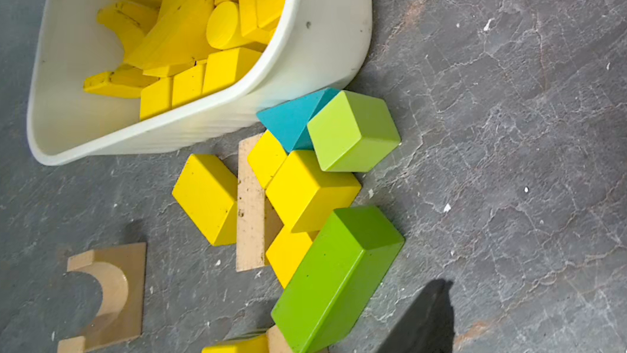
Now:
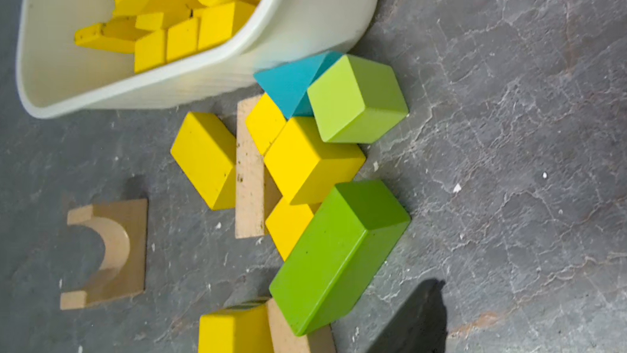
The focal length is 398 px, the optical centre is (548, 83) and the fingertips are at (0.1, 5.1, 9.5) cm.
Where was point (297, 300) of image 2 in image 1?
[298, 323]
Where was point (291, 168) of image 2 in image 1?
[292, 198]
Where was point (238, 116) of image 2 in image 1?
[239, 155]
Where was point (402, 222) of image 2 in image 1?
[397, 243]
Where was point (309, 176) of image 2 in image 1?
[309, 204]
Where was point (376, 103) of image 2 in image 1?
[372, 132]
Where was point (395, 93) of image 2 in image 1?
[388, 124]
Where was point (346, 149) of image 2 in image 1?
[343, 178]
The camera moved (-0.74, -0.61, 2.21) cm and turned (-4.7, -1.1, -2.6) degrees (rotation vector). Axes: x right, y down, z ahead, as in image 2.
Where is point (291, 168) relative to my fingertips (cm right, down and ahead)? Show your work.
Same point in image 1: (292, 198)
Lens distortion: small, but non-square pixels can throw off triangulation
Depth ≈ 19.8 cm
Right of the camera ≈ -12.8 cm
Down from the camera ≈ 3.9 cm
Offset = (right, down, depth) − fingertips = (-12.8, 3.9, 19.8) − (0.1, 5.1, 9.5) = (-12.9, -1.2, 10.3) cm
Between the fingers? no
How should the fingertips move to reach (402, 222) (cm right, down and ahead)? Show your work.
Same point in image 1: (397, 243)
Lens distortion: small, but non-square pixels can throw off triangulation
Depth ≈ 19.7 cm
Right of the camera ≈ -7.2 cm
Down from the camera ≈ 6.4 cm
Offset = (right, down, depth) − fingertips = (-7.2, 6.4, 19.7) − (0.1, 5.1, 9.5) = (-7.3, 1.3, 10.2) cm
Between the fingers? no
